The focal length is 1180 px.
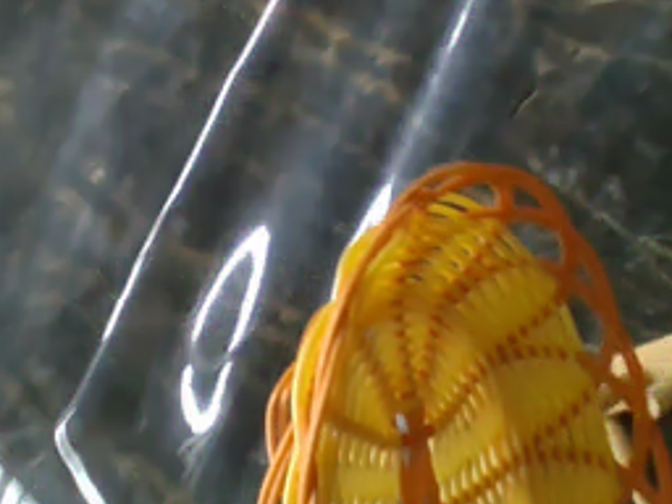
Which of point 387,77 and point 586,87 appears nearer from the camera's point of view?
point 586,87

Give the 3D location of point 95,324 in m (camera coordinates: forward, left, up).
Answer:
(0.640, 0.130, -0.039)

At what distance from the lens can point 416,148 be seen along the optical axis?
529 mm

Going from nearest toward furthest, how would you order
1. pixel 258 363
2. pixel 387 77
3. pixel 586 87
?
1. pixel 586 87
2. pixel 387 77
3. pixel 258 363

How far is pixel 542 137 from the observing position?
499 millimetres

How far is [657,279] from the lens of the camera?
0.484 m

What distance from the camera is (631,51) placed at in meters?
0.475

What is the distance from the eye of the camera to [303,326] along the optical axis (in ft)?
1.885

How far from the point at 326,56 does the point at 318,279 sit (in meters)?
0.106

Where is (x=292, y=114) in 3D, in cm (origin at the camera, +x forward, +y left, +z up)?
(55.9, 2.1, 6.5)

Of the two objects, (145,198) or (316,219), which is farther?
(145,198)

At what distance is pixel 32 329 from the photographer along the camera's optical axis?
26.13 inches

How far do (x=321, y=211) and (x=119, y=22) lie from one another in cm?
14.9

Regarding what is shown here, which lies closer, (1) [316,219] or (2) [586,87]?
(2) [586,87]

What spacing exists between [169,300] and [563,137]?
228 millimetres

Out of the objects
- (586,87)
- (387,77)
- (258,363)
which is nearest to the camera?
(586,87)

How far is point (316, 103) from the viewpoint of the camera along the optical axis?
55.1cm

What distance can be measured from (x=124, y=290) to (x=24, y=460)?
132 mm

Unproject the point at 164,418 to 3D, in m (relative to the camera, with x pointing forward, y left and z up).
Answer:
(0.626, 0.091, -0.088)

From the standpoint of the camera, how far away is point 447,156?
523 millimetres

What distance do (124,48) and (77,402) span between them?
19.8cm

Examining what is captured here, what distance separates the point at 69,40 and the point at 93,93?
31 mm

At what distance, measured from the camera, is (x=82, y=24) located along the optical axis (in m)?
0.614
